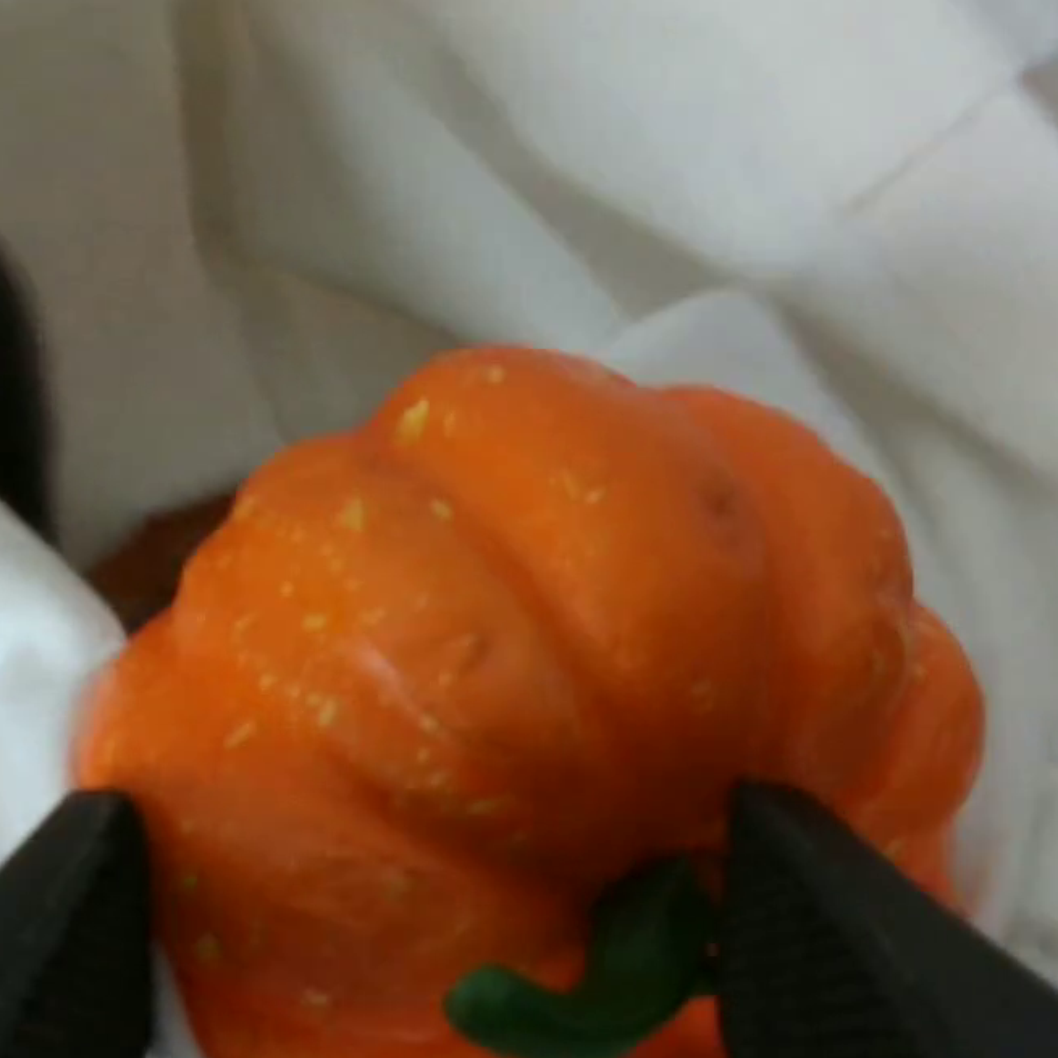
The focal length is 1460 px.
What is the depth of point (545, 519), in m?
0.114
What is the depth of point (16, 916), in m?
0.094
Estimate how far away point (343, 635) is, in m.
0.112
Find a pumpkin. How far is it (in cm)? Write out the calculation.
Location: (541, 614)
Edge pixels: (152, 843), (904, 540)
Apparent size = sqrt((904 - 152)^2 + (843 - 540)^2) = 811 px
Physical size: about 6.8 cm
Distance = focal length * physical size / apparent size = 1460 * 6.8 / 811 = 12.2 cm
